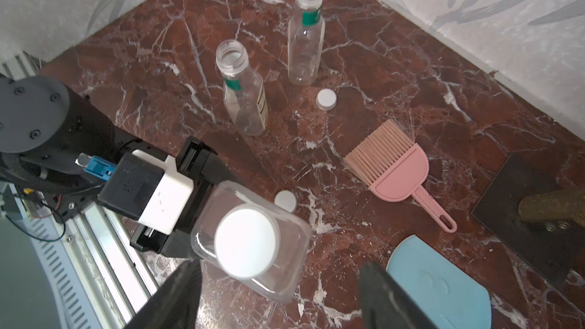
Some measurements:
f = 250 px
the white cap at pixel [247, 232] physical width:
3.7 centimetres
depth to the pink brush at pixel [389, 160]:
45.6 centimetres
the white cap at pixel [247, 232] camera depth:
14.8 centimetres
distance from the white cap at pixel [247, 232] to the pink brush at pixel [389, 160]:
37.8 centimetres
